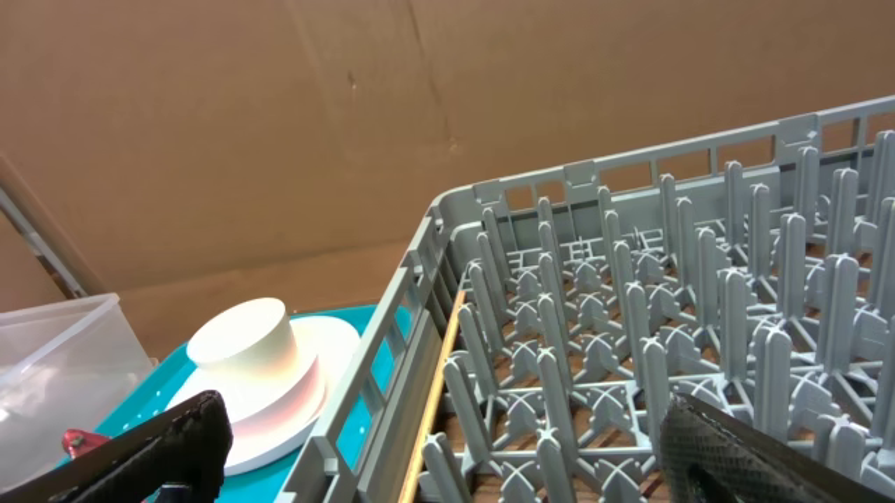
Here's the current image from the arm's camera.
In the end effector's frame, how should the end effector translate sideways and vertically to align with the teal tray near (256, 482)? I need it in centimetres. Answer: The in-plane displacement from the gripper axis to the teal tray near (256, 482) amounts to 13.7 centimetres to the left and 21.9 centimetres down.
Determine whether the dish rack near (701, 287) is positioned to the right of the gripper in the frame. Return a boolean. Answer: true
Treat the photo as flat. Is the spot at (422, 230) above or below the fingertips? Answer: The spot at (422, 230) appears above the fingertips in the photo.
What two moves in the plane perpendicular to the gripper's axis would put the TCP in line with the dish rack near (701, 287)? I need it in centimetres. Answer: In the tool frame, pointing the fingers straight at the dish rack near (701, 287) calls for a shift of 18.2 centimetres to the right and 8.7 centimetres down.
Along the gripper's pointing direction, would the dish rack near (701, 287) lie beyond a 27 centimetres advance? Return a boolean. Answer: false
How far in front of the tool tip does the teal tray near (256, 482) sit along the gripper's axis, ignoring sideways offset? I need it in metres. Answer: Something like 0.155 metres.
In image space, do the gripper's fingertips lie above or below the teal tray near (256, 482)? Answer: In the frame, the gripper's fingertips are above the teal tray near (256, 482).
